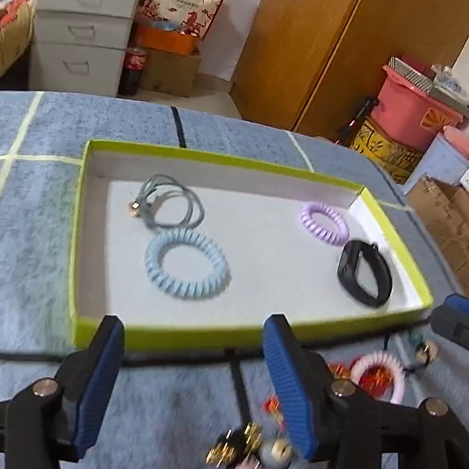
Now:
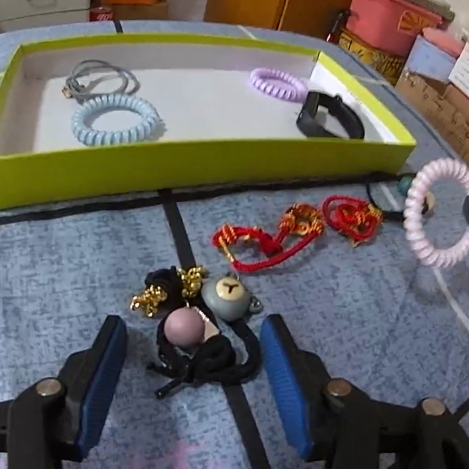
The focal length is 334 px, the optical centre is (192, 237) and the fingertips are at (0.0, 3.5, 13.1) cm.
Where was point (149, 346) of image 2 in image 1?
out of view
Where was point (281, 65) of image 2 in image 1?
[329, 198]
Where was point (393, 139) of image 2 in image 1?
[414, 292]
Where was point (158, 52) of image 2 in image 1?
[223, 174]
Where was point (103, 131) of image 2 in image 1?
[179, 280]
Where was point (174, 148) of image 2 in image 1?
[244, 324]
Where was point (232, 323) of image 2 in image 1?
out of view
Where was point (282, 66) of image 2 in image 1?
[329, 199]
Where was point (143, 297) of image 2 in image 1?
[215, 453]
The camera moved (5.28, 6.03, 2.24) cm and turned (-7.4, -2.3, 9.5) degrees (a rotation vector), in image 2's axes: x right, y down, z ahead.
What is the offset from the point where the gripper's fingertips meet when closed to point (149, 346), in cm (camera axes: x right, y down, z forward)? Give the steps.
Same point in image 1: out of view, so can't triangulate
Depth ≈ 12.2 cm
Right of the camera ≈ -1.6 cm
Down from the camera ≈ 4.2 cm
From the fingertips = (right, down, depth) - fingertips = (-1.6, 4.2, 12.2) - (0.0, 3.5, 13.1) = (-1.6, 0.7, -0.9) cm
Is that point where the fingertips would close? yes
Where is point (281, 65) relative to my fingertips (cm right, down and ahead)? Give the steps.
Same point in image 1: (329, 198)
Lens distortion: too large to triangulate
Depth ≈ 28.0 cm
Right of the camera ≈ 8.5 cm
Down from the camera ≈ -16.4 cm
From the fingertips = (right, down, depth) - fingertips = (8.5, -16.4, 28.0) - (0.0, 3.5, 13.1) = (8.5, -19.9, 14.9) cm
Is that point where the fingertips would close? no
